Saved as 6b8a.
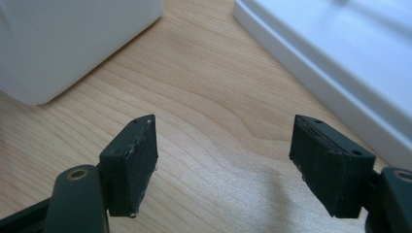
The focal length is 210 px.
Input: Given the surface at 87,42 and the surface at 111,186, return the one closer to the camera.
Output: the surface at 111,186
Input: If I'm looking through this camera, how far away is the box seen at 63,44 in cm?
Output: approx. 14.3 cm
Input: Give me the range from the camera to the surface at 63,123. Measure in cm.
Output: approx. 15.3 cm
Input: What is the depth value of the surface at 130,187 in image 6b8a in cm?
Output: approx. 6.7 cm
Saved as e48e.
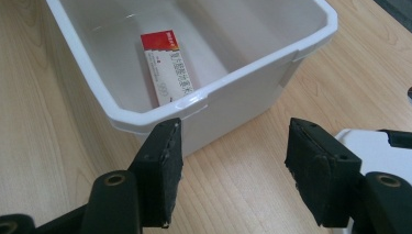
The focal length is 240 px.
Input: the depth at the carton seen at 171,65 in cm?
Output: approx. 27.6 cm
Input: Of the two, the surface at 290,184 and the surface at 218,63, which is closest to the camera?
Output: the surface at 290,184
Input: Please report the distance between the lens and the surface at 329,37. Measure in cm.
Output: approx. 17.2 cm
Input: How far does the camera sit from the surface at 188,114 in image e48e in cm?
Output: approx. 14.4 cm
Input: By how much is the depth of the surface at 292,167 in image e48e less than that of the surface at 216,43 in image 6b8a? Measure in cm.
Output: 10.4 cm
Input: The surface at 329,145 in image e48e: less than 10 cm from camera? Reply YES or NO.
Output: YES
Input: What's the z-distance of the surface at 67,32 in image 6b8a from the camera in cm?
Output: approx. 14.2 cm
